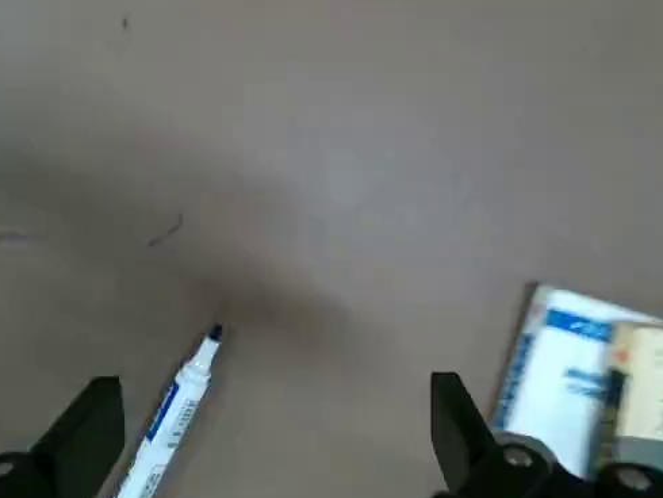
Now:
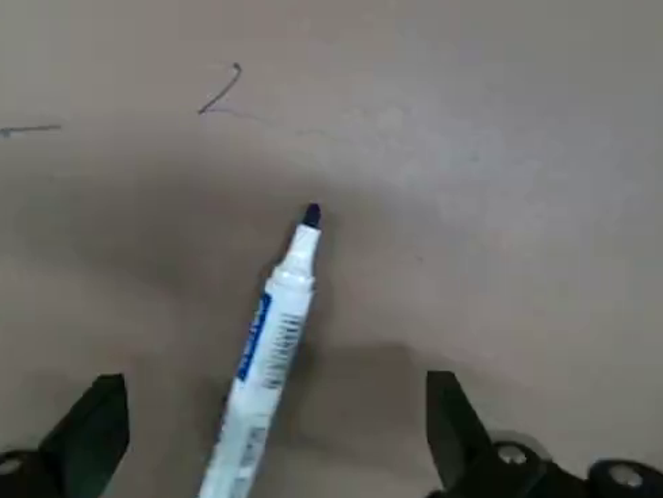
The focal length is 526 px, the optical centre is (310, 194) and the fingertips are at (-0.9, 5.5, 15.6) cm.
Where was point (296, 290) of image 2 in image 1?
[197, 383]
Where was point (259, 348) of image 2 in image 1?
[164, 420]
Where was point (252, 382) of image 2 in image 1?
[155, 442]
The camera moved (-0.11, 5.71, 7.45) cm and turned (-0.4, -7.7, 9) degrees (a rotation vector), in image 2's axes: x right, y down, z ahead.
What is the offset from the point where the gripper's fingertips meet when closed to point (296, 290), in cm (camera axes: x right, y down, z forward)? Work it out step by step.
Match in image 1: (197, 383)
Lens distortion: small
Corrected for the turn = (197, 383) rotated by (0.4, 7.7, -9) degrees = (299, 386)
Parallax in y = 386 − 290 = 96 px
Pixels from centre = 386 − 194 = 192 px
Depth = (focal length × move down − pixels from centre × move ahead) ÷ parallax = (526 × 5.71 − 192 × 7.45) ÷ 96 = (3003.46 − 1430.4) ÷ 96 = 1573.06 ÷ 96 = 16.4 cm
Right of the camera = (x − centre x) × depth ÷ focal length = (296 − 310) × 16.4 ÷ 526 = -0.4 cm
Down from the camera = (y − centre y) × depth ÷ focal length = (290 − 194) × 16.4 ÷ 526 = 3.0 cm
Offset = (right, down, depth) − fingertips = (-0.4, 3.0, 16.4) − (-0.9, 5.5, 15.6) = (0.5, -2.5, 0.8) cm
Would the fingertips close on that exact spot? no
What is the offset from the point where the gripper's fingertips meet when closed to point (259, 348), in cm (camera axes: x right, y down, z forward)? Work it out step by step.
Match in image 1: (164, 420)
Lens distortion: small
Corrected for the turn = (164, 420) rotated by (0.4, 7.7, -9) degrees = (273, 425)
Parallax in y = 425 − 348 = 77 px
Pixels from centre = 425 − 194 = 231 px
Depth = (focal length × move down − pixels from centre × move ahead) ÷ parallax = (526 × 5.71 − 231 × 7.45) ÷ 77 = (3003.46 − 1720.95) ÷ 77 = 1282.51 ÷ 77 = 16.7 cm
Right of the camera = (x − centre x) × depth ÷ focal length = (259 − 310) × 16.7 ÷ 526 = -1.6 cm
Down from the camera = (y − centre y) × depth ÷ focal length = (348 − 194) × 16.7 ÷ 526 = 4.9 cm
Offset = (right, down, depth) − fingertips = (-1.6, 4.9, 16.7) − (-0.9, 5.5, 15.6) = (-0.7, -0.6, 1.1) cm
Would the fingertips close on that exact spot? maybe
